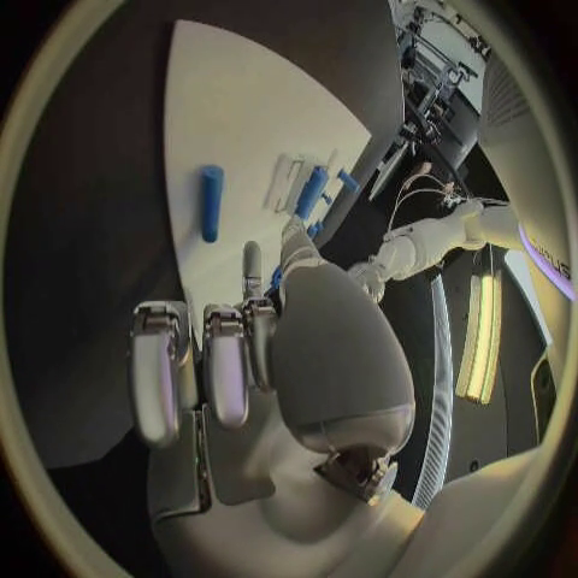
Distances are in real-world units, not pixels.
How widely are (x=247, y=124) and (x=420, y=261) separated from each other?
0.459 m

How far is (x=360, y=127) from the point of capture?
21.1 centimetres

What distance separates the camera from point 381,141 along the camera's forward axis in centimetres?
35.7

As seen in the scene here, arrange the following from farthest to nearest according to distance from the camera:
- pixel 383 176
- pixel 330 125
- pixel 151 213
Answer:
1. pixel 383 176
2. pixel 330 125
3. pixel 151 213

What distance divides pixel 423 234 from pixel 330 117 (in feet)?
1.197

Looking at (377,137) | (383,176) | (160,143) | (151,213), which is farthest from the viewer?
(383,176)

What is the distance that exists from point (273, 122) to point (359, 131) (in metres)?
0.216

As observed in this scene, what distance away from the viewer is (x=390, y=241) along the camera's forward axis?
37.1 centimetres

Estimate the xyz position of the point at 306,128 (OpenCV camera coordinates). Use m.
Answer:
(0.022, -0.131, 0.135)

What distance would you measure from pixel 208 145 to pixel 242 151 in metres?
0.030

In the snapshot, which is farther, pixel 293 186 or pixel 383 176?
pixel 383 176

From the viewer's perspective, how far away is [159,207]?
8.6 centimetres

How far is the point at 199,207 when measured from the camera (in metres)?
0.111

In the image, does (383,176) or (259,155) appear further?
(383,176)

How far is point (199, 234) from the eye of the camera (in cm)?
12.8

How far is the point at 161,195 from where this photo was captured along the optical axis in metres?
0.083

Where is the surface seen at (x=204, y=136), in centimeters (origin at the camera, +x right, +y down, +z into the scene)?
(-5.0, -7.5, 7.7)

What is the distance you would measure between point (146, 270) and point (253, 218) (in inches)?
4.71

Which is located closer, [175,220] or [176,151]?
[176,151]

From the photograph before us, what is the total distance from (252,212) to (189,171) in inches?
3.49

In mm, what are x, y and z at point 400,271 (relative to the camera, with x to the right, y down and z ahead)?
(293, -33, 349)

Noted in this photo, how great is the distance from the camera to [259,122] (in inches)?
3.84

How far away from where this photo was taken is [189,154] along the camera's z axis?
7.8 centimetres
